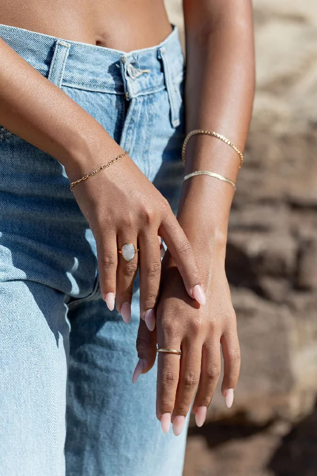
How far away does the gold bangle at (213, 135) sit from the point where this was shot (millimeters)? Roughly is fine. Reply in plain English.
Looks like 722 mm.
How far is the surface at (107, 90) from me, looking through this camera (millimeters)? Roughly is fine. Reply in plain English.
It's about 692 mm away.
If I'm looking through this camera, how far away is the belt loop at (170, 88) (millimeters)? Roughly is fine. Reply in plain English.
I'd estimate 744 mm.
